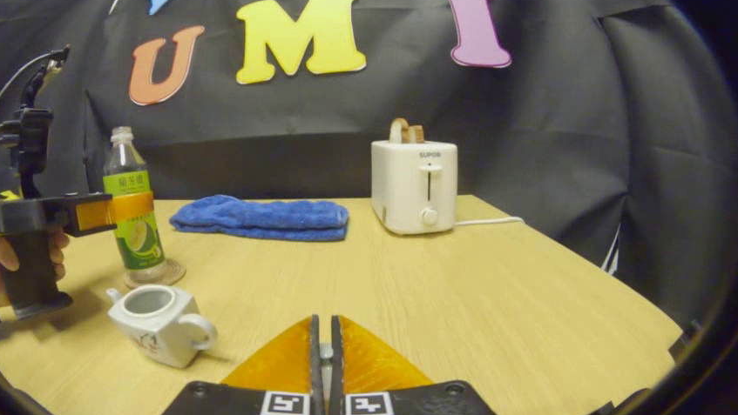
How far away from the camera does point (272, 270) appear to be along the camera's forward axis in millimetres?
341

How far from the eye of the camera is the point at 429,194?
0.447 m

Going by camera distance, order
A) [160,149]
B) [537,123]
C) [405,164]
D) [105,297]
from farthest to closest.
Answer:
[160,149], [537,123], [405,164], [105,297]

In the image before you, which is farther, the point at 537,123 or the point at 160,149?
the point at 160,149

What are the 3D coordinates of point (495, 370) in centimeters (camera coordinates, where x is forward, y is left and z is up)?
(16.5, -10.3, -14.2)

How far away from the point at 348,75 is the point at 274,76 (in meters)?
0.207

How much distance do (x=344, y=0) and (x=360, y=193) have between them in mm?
634

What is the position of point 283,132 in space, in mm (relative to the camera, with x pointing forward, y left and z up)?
(676, 218, 221)

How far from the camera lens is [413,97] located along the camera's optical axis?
630mm

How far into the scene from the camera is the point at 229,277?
31.1 centimetres

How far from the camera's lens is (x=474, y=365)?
17.4cm

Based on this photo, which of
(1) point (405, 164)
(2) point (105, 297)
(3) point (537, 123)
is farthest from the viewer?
(3) point (537, 123)

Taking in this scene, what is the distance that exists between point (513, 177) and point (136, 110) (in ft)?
3.965

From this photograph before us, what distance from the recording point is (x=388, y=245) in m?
0.428

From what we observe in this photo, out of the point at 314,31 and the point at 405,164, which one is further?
the point at 314,31

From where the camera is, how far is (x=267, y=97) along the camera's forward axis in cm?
66.1

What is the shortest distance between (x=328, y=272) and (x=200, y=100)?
2.344 ft

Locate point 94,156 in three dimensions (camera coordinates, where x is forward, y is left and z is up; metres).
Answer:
(0.686, 1.075, 0.222)

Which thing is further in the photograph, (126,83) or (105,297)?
(126,83)

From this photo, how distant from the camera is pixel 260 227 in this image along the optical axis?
0.462m

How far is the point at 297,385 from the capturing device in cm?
7.9

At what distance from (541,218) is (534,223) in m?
0.025

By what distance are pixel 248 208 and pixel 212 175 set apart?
32.2 cm
